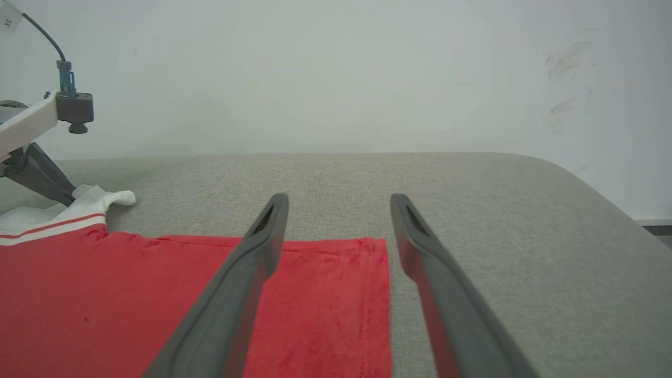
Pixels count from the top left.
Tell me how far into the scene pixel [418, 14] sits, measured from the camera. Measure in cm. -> Its depth is about 43.0 cm.
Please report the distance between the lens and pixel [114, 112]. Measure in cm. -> 57.6 cm.
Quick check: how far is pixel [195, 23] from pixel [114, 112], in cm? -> I get 30.0 cm.
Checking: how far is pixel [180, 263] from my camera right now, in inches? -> It's about 8.7 in away.
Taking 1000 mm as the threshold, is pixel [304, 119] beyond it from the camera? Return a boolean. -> False
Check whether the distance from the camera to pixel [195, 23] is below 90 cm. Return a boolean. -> True
